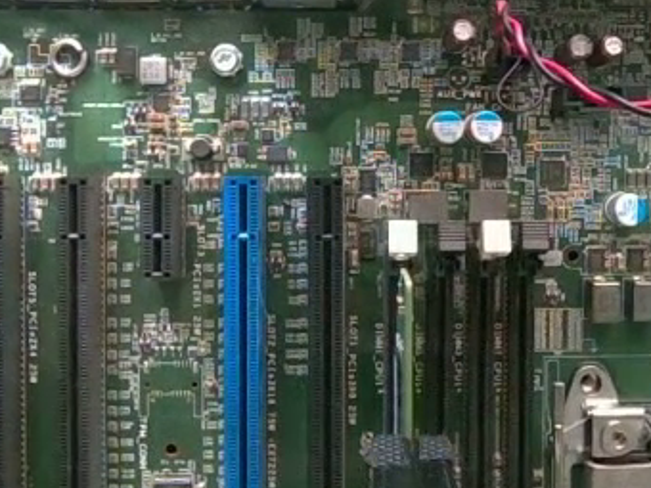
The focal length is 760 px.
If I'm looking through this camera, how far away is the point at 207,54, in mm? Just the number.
191
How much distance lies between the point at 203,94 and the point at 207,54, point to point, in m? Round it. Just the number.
0.01
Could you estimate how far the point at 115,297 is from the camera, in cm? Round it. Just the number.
20
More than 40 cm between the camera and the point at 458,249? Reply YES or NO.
NO.
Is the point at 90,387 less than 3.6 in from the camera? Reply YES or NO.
NO.
